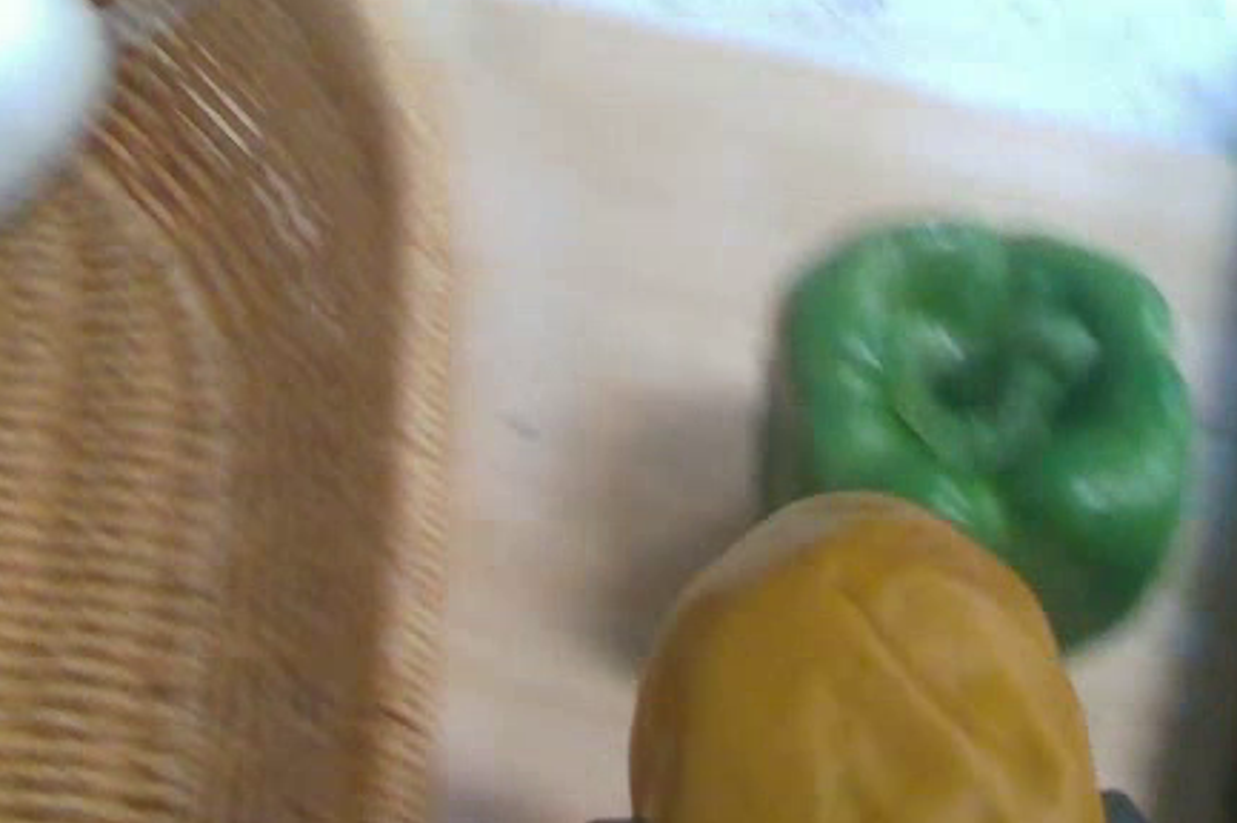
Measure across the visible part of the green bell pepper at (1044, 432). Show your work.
Real size ≈ 7.8 cm
Endpoints: (782, 313), (1190, 498)
Apparent size = √((1190 − 782)² + (498 − 313)²) = 448 px
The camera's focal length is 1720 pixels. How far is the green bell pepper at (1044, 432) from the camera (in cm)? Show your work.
Depth = focal length × real size / apparent size = 1720 × 7.8 / 448 = 29.9 cm
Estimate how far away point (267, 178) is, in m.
0.349
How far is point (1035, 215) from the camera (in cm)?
40.6
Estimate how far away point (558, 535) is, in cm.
36.8
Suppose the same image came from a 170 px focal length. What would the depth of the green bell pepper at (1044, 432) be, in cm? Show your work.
Depth = focal length × real size / apparent size = 170 × 7.8 / 448 = 3.0 cm
